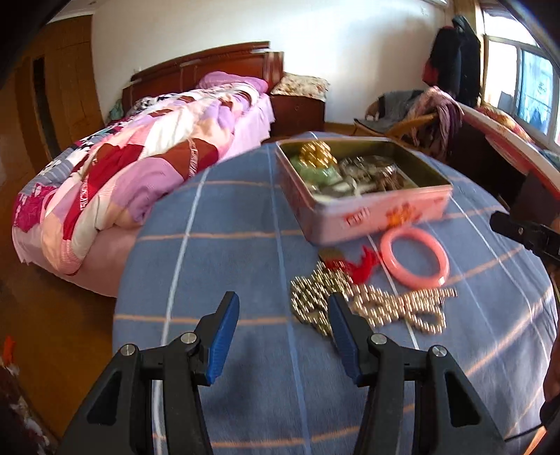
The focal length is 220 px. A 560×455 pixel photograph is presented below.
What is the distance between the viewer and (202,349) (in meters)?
0.070

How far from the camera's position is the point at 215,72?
1.578 m

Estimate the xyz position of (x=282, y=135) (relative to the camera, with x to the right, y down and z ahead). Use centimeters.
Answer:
(0.4, -108.0, 201.6)

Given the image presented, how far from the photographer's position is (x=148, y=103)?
1.487 m

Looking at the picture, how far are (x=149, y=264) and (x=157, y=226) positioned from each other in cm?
5.2

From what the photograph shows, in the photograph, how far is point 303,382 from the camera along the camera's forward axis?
0.114m

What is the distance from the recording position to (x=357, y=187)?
0.262 m

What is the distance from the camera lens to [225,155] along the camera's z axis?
30.33 inches

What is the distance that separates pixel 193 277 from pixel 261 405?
113 millimetres

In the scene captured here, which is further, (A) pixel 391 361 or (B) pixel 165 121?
(B) pixel 165 121

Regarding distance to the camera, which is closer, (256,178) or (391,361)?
(391,361)

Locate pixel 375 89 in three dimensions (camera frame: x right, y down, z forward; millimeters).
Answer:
(1050, -1730, 1825)

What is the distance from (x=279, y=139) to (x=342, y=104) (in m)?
0.892

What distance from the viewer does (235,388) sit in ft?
0.356

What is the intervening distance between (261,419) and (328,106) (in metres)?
2.610

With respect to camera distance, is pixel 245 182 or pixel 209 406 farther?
pixel 245 182

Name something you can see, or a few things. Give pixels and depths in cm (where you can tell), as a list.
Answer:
- pink bangle (414, 258)
- red tassel (362, 267): 17.1 cm

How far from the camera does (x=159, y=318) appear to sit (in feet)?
0.450
